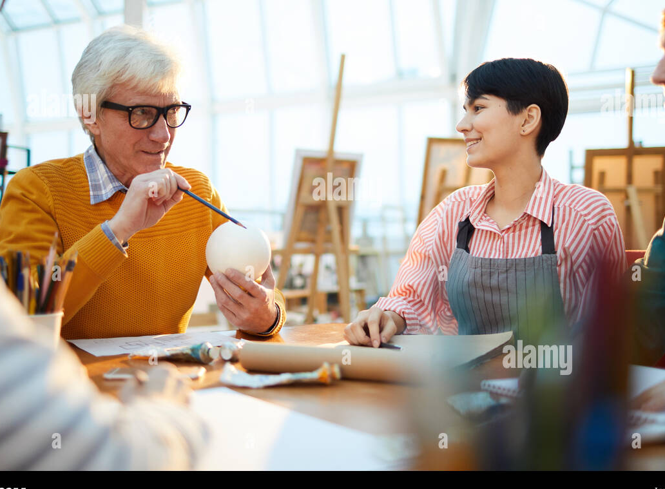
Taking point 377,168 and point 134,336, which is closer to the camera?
point 134,336

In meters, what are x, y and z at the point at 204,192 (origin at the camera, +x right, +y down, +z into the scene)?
(-0.39, -0.16, 1.79)

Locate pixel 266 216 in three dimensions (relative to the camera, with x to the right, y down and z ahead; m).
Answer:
(-1.03, -0.45, 9.26)

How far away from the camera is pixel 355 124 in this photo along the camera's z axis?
30.4ft

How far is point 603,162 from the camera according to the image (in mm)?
4689

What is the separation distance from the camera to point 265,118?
975 cm

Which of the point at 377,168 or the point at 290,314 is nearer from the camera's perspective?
the point at 290,314

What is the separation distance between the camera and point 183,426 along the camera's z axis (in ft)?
1.74

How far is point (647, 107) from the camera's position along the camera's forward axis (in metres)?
6.20

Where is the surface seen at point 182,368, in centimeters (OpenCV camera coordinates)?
(-26, 22, 105)

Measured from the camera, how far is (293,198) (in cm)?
422

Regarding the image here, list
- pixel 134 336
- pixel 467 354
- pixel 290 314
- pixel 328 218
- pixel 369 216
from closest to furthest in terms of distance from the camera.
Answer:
1. pixel 467 354
2. pixel 134 336
3. pixel 328 218
4. pixel 290 314
5. pixel 369 216

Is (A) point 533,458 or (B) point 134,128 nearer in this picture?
(A) point 533,458

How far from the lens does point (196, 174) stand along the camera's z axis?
1.82 m

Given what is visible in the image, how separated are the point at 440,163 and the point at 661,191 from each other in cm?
170

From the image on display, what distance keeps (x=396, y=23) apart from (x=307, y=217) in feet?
17.6

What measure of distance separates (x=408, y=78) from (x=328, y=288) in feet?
12.2

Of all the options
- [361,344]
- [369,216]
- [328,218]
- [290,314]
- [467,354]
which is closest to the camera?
[467,354]

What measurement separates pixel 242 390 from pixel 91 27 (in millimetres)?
10512

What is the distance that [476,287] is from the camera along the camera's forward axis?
1.53 metres

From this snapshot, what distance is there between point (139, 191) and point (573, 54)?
7552mm

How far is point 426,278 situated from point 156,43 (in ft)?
3.21

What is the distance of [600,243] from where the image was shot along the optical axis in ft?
4.70
